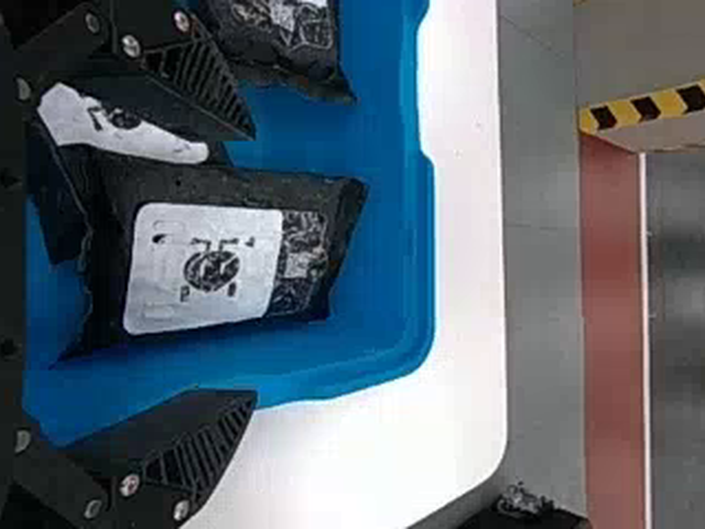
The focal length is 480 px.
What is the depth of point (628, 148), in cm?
261.5
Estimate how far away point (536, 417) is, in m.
1.882
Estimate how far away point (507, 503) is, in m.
1.578
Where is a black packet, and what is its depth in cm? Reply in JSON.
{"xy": [214, 245], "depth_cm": 20.7}
